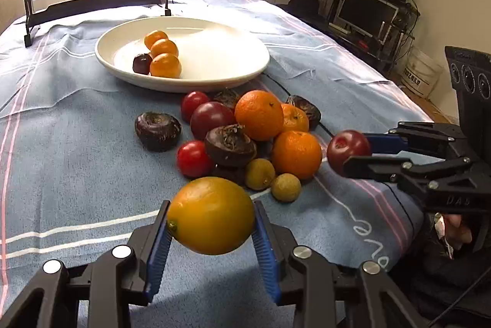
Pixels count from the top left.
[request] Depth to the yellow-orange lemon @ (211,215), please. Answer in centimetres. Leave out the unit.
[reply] 9.3
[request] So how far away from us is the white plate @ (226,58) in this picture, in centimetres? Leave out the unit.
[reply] 35.2
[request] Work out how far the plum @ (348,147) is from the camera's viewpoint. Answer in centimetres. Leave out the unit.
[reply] 15.8
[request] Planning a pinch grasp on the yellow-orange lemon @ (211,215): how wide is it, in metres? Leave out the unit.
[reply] 0.038
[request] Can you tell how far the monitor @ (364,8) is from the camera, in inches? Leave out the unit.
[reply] 44.9
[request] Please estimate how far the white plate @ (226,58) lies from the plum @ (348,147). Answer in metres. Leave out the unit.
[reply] 0.253
